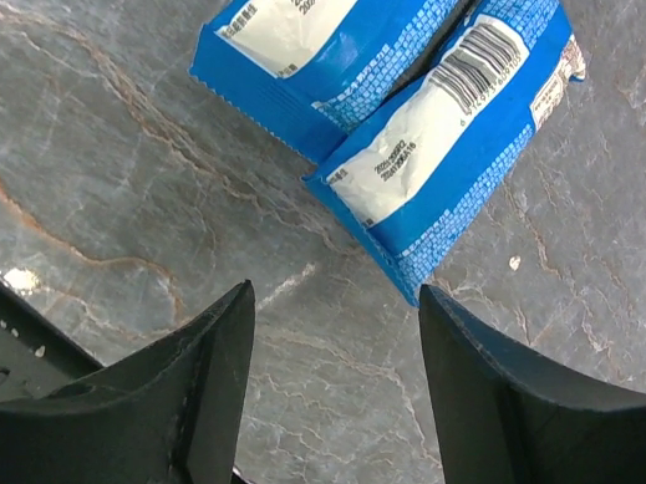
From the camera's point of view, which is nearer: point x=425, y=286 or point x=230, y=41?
point x=230, y=41

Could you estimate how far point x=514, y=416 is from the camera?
I'd say 6.7 cm.

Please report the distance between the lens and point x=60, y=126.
About 13.0 cm.

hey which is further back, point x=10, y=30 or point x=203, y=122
I think point x=203, y=122.

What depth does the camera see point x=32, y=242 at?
I'd estimate 13.7 cm.

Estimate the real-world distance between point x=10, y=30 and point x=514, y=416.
Around 13.8 cm.

